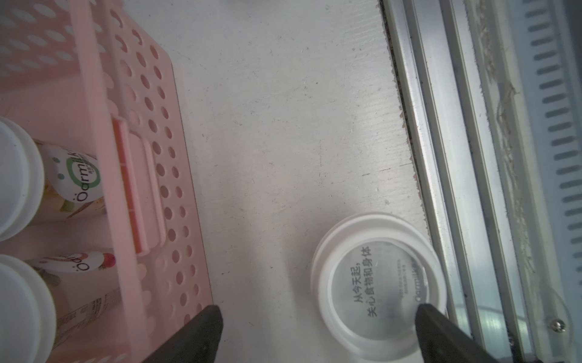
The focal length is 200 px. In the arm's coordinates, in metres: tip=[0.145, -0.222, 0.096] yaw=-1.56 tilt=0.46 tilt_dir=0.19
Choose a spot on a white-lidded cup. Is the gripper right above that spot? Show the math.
White-lidded cup: pixel (376, 273)
Where the gripper would land: (310, 296)
Gap right in the picture ≈ 0.035 m
Gap up in the picture ≈ 0.010 m
Picture right, in the arm's axes = (cos(yaw), sin(yaw)) = (cos(-1.56), sin(-1.56)) = (0.011, -1.000)
Picture up, in the arm's axes = (-sin(yaw), cos(yaw)) = (1.000, 0.011)
Move = gap right × picture right + gap up × picture up = 0.035 × (0.011, -1.000) + 0.010 × (1.000, 0.011) = (0.010, -0.035) m
Target = tip + move = (0.145, -0.222) + (0.010, -0.035) = (0.155, -0.257) m
Length of the move = √(0.010² + (-0.035)²) = 0.036 m
Lined up (within 0.02 m)? 0.036 ≥ 0.02, so no
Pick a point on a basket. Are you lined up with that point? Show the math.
Basket: pixel (88, 86)
Where the gripper would land: (310, 296)
Gap right in the picture ≈ -0.108 m
Gap up in the picture ≈ 0.100 m
Picture right, in the arm's axes = (cos(yaw), sin(yaw)) = (cos(-1.56), sin(-1.56)) = (0.011, -1.000)
Picture up, in the arm's axes = (-sin(yaw), cos(yaw)) = (1.000, 0.011)
Move = gap right × picture right + gap up × picture up = -0.108 × (0.011, -1.000) + 0.100 × (1.000, 0.011) = (0.099, 0.109) m
Target = tip + move = (0.145, -0.222) + (0.099, 0.109) = (0.244, -0.113) m
Length of the move = √(0.099² + 0.109²) = 0.147 m
Lined up (within 0.02 m)? 0.147 ≥ 0.02, so no
